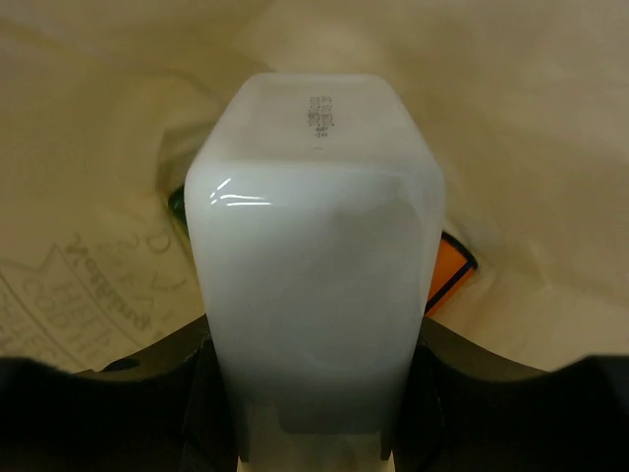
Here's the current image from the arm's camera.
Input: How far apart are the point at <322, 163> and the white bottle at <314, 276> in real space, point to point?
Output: That's roughly 0.019m.
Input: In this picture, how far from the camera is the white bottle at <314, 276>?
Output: It's about 0.066m away.
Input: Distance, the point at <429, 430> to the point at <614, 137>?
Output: roughly 0.154m
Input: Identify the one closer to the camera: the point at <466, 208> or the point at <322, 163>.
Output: The point at <322, 163> is nearer the lens.
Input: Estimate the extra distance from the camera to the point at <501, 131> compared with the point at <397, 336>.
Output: Something like 0.144m.
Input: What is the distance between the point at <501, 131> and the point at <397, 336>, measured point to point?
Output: Straight line: 0.187m.
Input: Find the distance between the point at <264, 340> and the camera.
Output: Roughly 0.074m.
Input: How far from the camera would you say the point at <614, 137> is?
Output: Roughly 0.156m.
